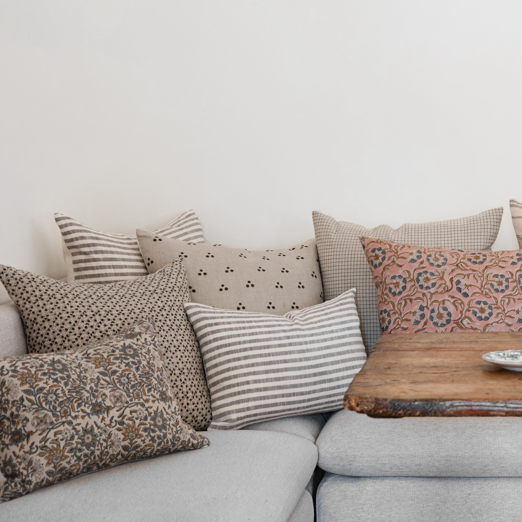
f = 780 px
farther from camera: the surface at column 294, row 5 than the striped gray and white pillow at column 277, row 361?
Yes.

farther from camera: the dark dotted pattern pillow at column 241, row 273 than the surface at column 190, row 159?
No.

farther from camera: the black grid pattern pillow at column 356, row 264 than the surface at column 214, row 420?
Yes.

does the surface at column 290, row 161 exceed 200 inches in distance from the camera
No.

